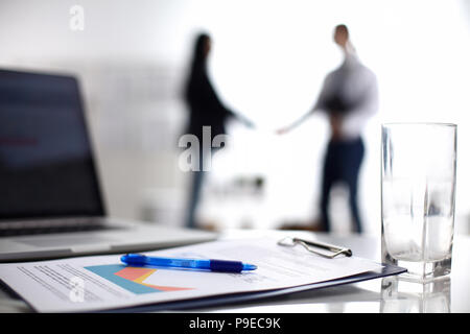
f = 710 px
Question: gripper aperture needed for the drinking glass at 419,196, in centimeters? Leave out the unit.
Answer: 7.0

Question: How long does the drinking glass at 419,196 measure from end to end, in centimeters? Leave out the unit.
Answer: 14.9

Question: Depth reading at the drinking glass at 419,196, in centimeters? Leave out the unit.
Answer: 67.0

